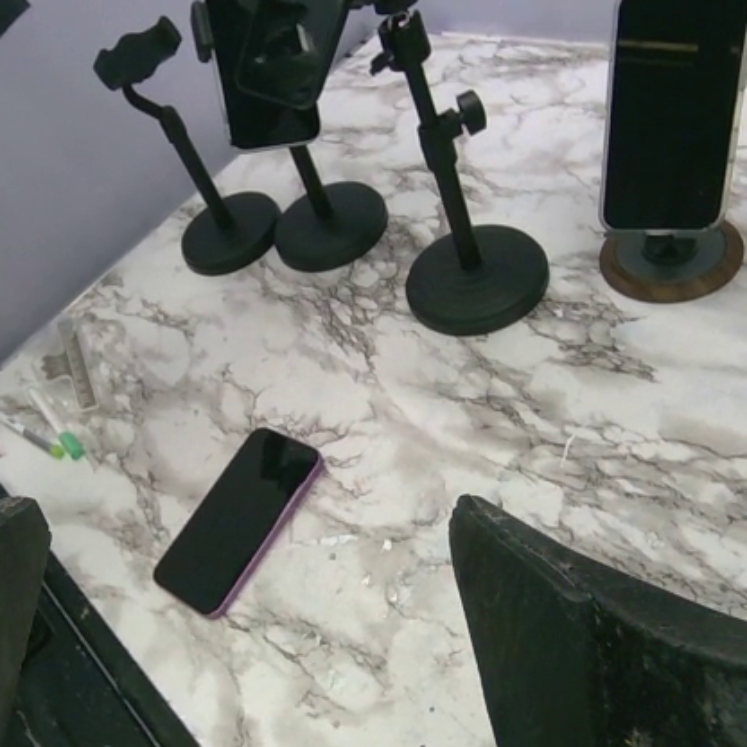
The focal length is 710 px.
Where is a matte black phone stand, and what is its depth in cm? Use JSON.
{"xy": [227, 236], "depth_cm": 72.4}
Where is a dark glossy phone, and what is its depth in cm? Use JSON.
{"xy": [298, 20], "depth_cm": 38.6}
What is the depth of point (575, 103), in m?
0.663
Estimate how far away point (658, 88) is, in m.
0.434
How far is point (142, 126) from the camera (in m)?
0.804
